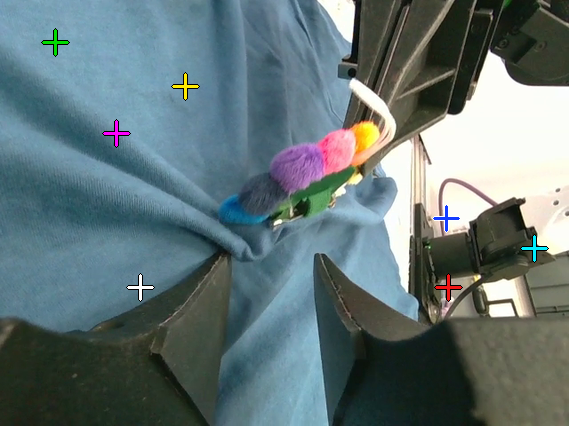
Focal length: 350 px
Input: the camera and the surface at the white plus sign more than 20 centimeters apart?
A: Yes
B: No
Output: B
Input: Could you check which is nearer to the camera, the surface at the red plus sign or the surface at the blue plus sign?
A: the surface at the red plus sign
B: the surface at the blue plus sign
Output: A
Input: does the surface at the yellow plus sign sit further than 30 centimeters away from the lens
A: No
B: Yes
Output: A
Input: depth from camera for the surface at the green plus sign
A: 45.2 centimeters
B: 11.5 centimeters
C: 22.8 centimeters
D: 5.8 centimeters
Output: B
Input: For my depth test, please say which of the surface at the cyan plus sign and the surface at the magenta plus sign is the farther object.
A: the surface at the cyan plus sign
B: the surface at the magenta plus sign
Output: A
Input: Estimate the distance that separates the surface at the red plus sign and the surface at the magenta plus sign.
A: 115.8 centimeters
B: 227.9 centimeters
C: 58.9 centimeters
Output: C
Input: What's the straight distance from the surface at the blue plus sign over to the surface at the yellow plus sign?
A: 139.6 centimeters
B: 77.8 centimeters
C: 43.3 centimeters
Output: B
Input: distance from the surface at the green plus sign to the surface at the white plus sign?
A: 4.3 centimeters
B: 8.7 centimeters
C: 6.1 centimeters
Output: B
